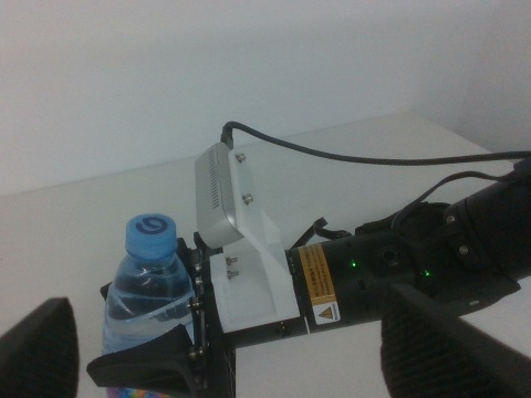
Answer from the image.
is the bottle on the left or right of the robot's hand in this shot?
Left.
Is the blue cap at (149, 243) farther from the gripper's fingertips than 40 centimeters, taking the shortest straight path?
No.
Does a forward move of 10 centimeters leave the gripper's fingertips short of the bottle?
Yes.
